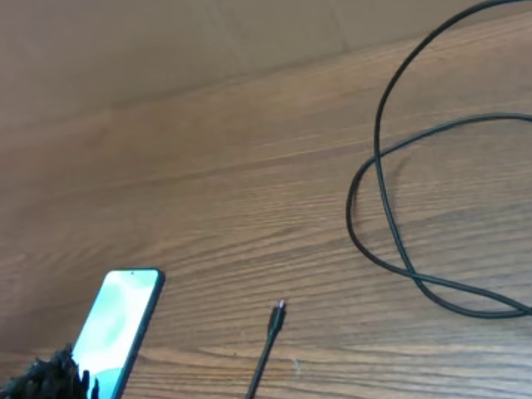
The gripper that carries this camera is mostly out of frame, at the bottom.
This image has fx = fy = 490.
How far away along the pointing direction is the phone at pixel (122, 308) from the gripper fingertips?
=> ~12.6 inches
